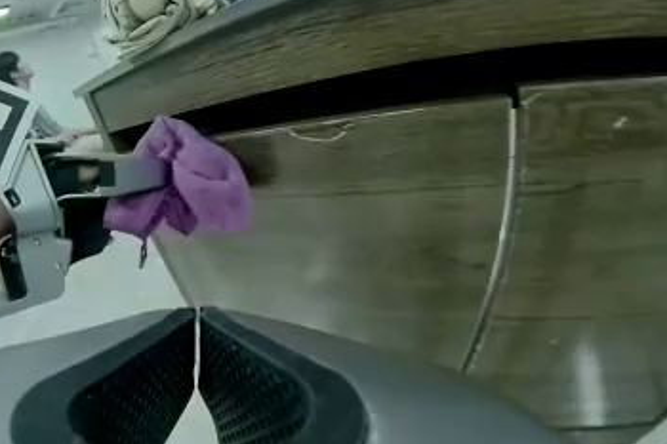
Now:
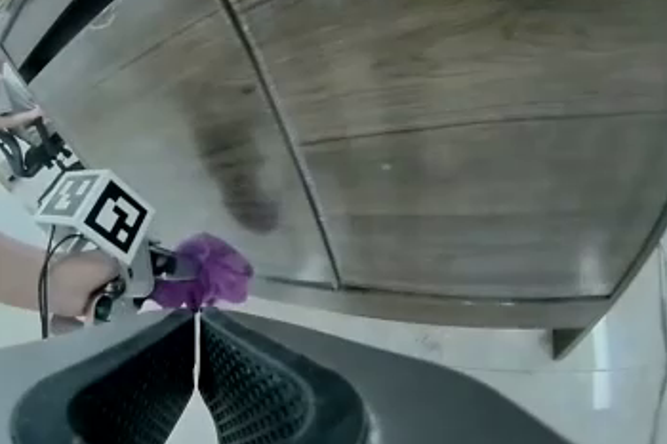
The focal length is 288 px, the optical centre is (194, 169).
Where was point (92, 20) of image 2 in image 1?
[304, 123]
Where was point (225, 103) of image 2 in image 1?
[436, 270]
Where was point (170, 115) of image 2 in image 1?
[353, 262]
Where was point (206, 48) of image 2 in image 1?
[458, 216]
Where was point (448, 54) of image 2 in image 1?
[641, 266]
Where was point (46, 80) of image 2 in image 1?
hidden
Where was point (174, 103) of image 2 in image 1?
[369, 254]
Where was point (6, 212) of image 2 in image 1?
hidden
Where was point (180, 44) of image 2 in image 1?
[426, 201]
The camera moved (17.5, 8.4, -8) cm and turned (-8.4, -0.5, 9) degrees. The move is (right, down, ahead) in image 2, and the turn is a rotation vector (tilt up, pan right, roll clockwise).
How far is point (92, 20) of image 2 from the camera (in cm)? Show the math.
Same point in image 1: (304, 123)
Lens distortion: too large to triangulate
Estimated depth ≈ 27.7 cm
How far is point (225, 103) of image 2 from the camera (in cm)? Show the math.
Same point in image 1: (436, 270)
Lens distortion: too large to triangulate
Estimated depth ≈ 26.7 cm
